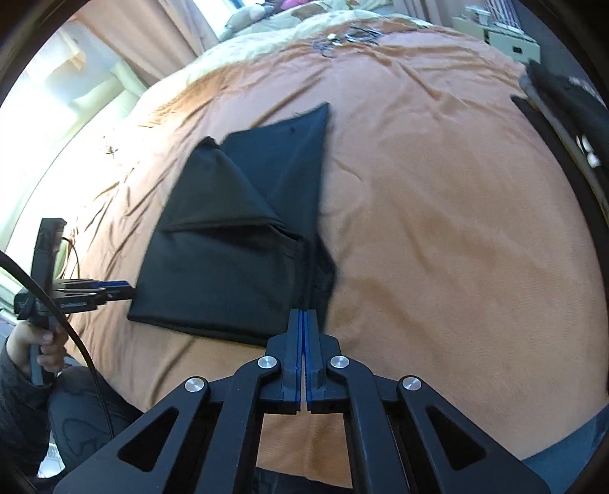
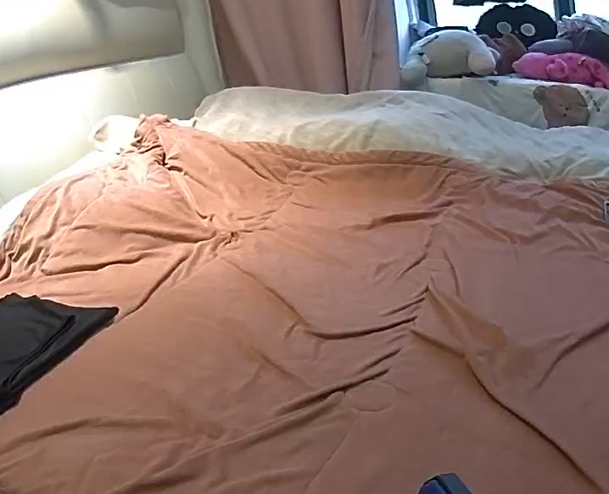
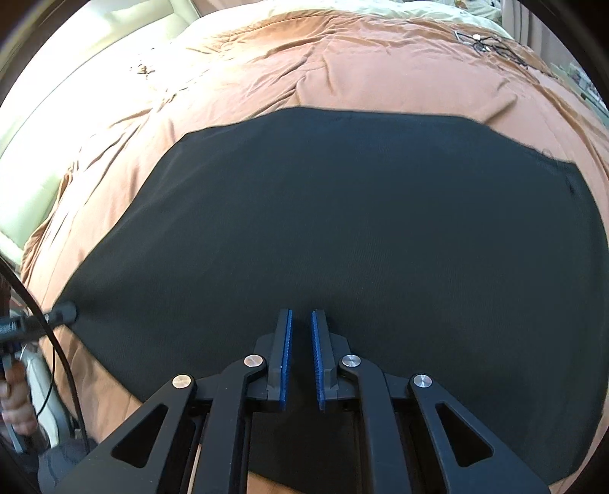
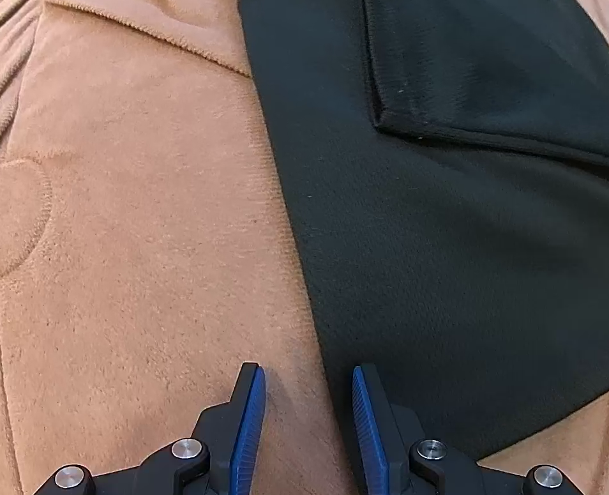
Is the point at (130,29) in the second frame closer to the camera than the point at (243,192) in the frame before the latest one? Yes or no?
no

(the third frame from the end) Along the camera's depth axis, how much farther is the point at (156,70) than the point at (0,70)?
625mm

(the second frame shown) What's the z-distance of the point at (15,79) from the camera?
1518mm

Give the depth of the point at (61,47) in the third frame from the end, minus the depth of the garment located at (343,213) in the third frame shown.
1523mm

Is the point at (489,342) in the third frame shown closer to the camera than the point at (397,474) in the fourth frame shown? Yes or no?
no

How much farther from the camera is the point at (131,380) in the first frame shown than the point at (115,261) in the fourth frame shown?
117mm

